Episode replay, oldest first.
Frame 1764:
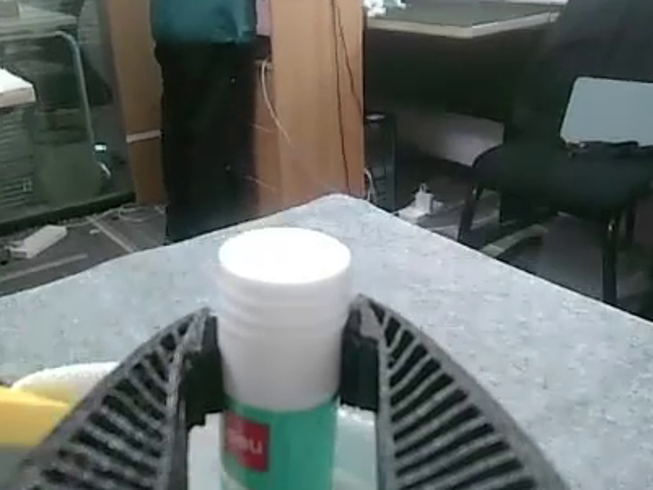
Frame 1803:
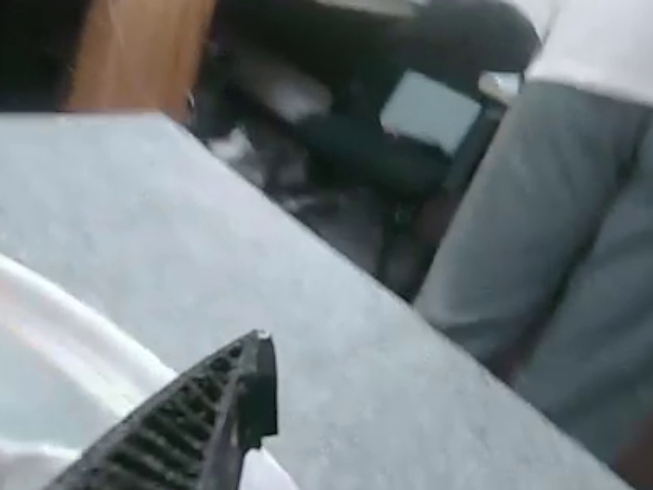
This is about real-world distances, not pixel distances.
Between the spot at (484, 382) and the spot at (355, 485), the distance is 0.184 meters.
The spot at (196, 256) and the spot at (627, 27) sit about 0.518 meters from each other.
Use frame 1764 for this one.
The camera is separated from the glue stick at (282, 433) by 0.126 meters.
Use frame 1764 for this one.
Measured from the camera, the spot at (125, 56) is 2.328 meters away.
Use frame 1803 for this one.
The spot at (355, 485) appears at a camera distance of 0.437 meters.
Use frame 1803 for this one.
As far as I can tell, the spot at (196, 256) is 0.588 meters from the camera.
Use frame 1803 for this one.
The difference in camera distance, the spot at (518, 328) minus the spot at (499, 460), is 0.455 meters.
